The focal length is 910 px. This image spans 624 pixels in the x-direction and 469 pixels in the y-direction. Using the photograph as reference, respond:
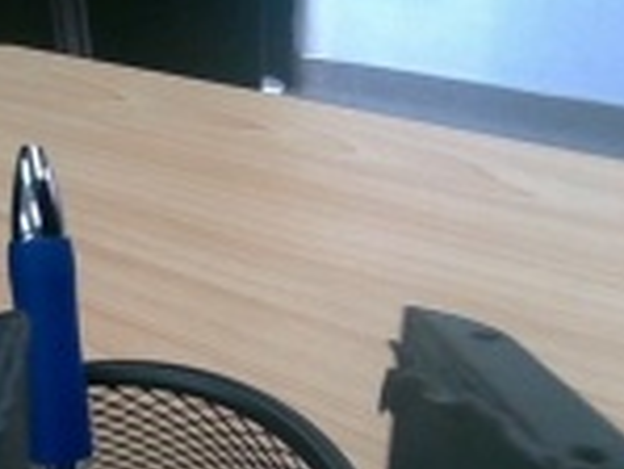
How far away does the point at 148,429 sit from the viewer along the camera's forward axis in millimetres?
162

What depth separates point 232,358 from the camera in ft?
1.042

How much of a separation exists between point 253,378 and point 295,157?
16.2cm

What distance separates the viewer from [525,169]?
1.407 feet

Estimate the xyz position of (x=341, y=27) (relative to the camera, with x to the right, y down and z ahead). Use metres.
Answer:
(0.048, -0.414, 1.936)

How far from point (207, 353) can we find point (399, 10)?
5.337 feet

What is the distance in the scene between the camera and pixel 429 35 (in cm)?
185.9

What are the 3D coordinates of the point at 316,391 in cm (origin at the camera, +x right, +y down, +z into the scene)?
(0.1, 5.2, 30.2)

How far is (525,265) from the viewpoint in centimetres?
36.5

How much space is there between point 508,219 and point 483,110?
1.501m

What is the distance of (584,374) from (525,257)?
0.069 metres

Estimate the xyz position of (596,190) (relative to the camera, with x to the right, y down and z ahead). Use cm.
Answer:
(11.5, -1.7, 41.1)

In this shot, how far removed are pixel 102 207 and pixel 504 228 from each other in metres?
0.171

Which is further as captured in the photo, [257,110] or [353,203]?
[257,110]

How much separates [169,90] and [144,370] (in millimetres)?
378

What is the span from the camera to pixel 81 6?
1.499 metres

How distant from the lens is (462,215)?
0.396 metres

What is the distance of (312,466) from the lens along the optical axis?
5.76 inches

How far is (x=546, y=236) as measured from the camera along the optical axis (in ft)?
1.254
